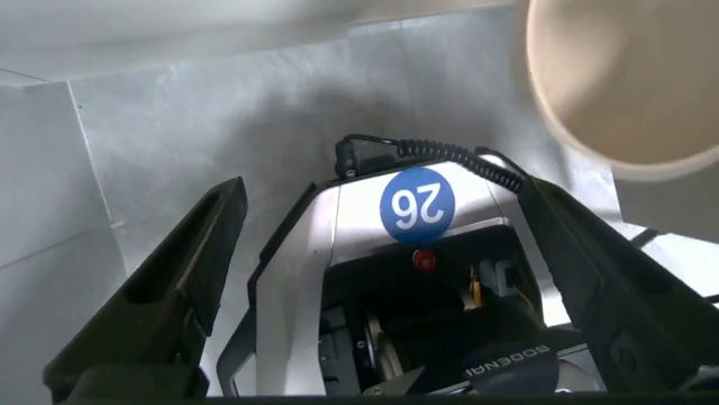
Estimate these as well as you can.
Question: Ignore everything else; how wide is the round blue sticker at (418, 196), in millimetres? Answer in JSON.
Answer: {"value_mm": 97}

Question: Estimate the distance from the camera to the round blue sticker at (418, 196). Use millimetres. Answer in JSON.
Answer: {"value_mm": 455}

